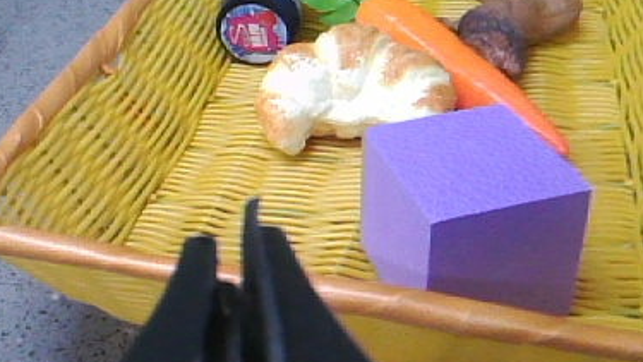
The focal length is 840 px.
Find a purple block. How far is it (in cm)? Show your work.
Location: (472, 206)
Edge pixels: (363, 178), (587, 221)
Size in the image = √((587 - 363)² + (221 - 178)²) = 228 px
True size ≈ 8.0 cm
Depth = focal length × true size / size in the image = 840 × 8.0 / 228 = 29.5 cm
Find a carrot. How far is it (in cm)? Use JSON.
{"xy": [395, 16], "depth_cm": 46.4}
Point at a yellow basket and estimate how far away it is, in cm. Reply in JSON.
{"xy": [141, 153], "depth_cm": 40.6}
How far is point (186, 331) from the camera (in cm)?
8.6
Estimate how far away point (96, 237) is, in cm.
35.6
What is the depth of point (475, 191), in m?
0.292
